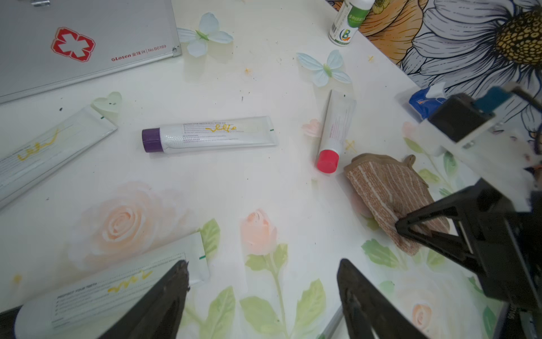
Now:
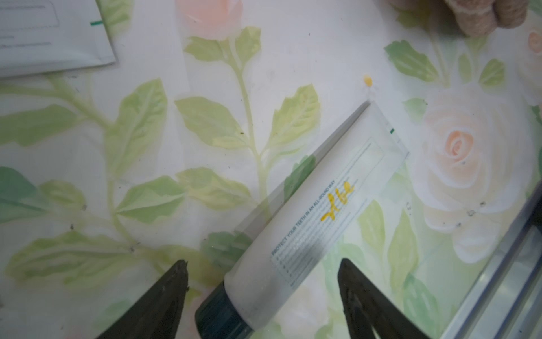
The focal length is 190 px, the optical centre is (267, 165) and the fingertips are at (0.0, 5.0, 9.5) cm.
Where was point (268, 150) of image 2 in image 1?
[294, 332]
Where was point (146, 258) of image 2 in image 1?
out of view
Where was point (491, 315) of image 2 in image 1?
out of view
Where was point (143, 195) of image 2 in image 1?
out of view
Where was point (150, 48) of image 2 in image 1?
[227, 266]
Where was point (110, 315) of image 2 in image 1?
out of view
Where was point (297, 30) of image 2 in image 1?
[308, 242]
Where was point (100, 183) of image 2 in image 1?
out of view
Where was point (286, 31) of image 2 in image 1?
[302, 244]
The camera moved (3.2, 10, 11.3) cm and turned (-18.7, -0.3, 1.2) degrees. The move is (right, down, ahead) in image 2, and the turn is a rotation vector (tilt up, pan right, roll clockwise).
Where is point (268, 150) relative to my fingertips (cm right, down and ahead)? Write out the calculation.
Same point in image 1: (294, 332)
Lens distortion: small, but non-square pixels can throw off triangulation
Depth by eye ~ 12.6 cm
Right of the camera = (x - centre x) * depth / focal length = (268 - 267) * 12.6 / 190 = 0.1 cm
Down from the camera = (y - centre y) * depth / focal length = (150 - 165) * 12.6 / 190 = -1.0 cm
From the fingertips = (right, down, depth) - fingertips = (0.1, -1.0, 12.6) - (0.0, 5.0, 9.5) = (0.1, -6.0, 3.1) cm
Between the fingers? no
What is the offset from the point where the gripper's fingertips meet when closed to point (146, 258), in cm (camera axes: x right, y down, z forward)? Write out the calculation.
Same point in image 1: out of view, so can't triangulate
Depth by eye ~ 10.9 cm
Right of the camera ~ -6.9 cm
Down from the camera ~ 5.0 cm
From the fingertips = (right, down, depth) - fingertips = (-6.9, 5.0, 10.9) - (0.0, 5.0, 9.5) = (-6.9, 0.0, 1.4) cm
Between the fingers? no
